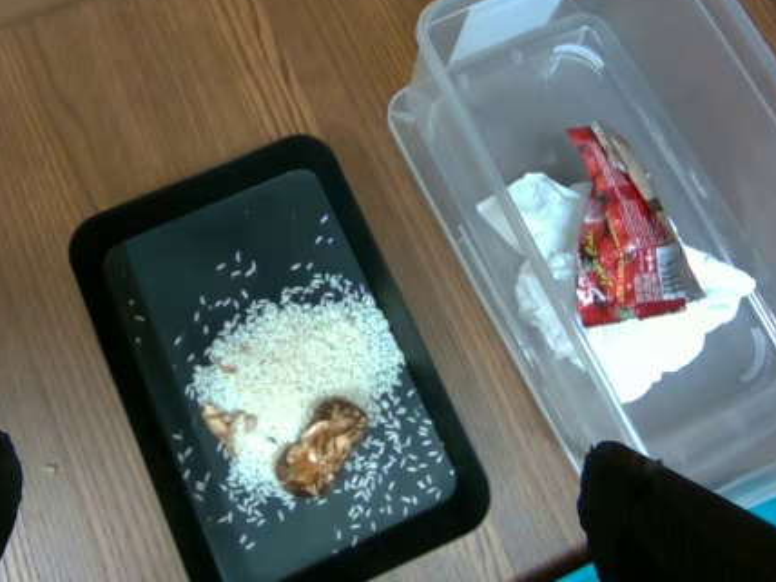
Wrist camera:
### To be placed on the brown food scrap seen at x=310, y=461, does the black tray seen at x=258, y=207 have to go down or up in the frame?
Down

### Which horizontal direction should the black tray seen at x=258, y=207 be moved so that it is in the centre of the image, not off to one side?
Right

### Can you confirm whether the brown food scrap is wider than 2cm? Write 1 for yes and 0 for no.
1

